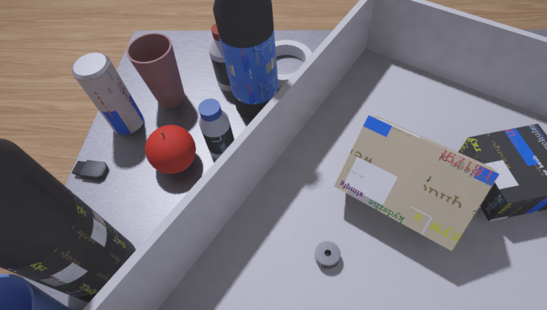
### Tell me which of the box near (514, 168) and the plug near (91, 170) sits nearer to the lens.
the box

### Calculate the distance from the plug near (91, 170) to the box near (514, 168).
about 58.7 cm

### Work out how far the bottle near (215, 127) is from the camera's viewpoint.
about 49.1 cm

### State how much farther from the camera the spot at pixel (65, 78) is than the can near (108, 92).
about 117.5 cm

